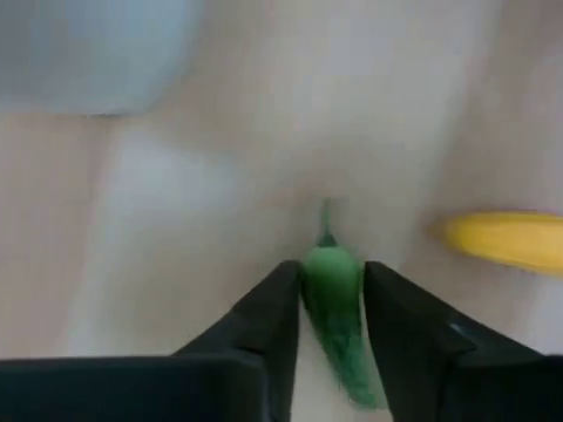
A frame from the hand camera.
The 3D distance between the small green pepper at column 336, row 307 and the spot at column 226, row 321 comes to 4 centimeters.
Between the spot at column 300, row 134 and the spot at column 226, row 321, the one that lies farther from the camera is the spot at column 300, row 134.
The distance from the camera to the spot at column 357, row 176 is 11 centimeters.
Of the two, the spot at column 378, row 164 and the spot at column 275, row 331, the farther is the spot at column 378, row 164.
The segment joining the spot at column 378, row 164 and the spot at column 128, row 198 has a length of 7 centimeters.
The z-distance from the camera to the small green pepper at column 336, row 307 is 10 centimeters.
In this image, the depth of the spot at column 128, row 198 is roughly 11 centimeters.
The depth of the spot at column 47, row 277 is 11 centimeters.
